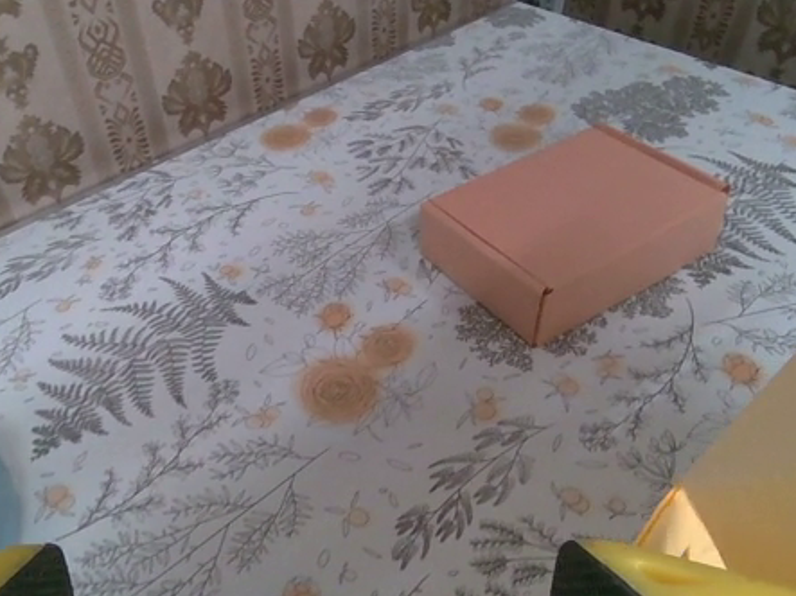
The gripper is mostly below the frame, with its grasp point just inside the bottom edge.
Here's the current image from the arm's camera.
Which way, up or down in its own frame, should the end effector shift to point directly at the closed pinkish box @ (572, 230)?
down
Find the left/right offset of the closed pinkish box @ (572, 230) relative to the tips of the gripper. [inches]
right 6.0
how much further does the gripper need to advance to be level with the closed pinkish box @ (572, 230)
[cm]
30.9
